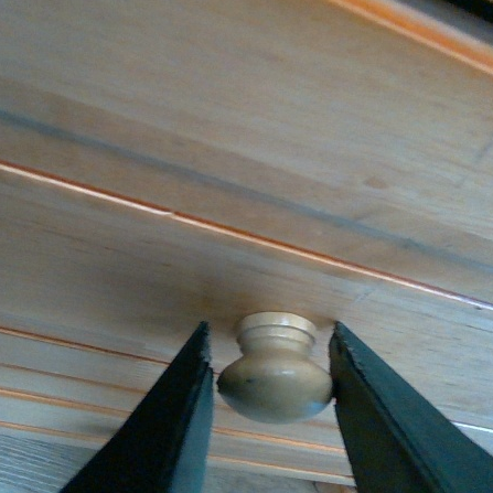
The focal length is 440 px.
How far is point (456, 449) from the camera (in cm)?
6.2
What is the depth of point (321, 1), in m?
0.050
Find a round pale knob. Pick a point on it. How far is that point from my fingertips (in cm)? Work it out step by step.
Where the fingertips would meet: pixel (260, 332), depth ≈ 10.0 cm
Round pale knob: pixel (277, 381), depth ≈ 8.4 cm
Forward = object depth - fingertip depth = 8.4 - 10.0 = -1.6 cm
Right of the fingertips ≈ 0.2 cm
Down from the fingertips ≈ 0.6 cm
Total distance = √(forward² + right² + down²) = √((-1.6)² + 0.2² + 0.6²) = 1.7 cm
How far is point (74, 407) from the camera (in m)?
0.182
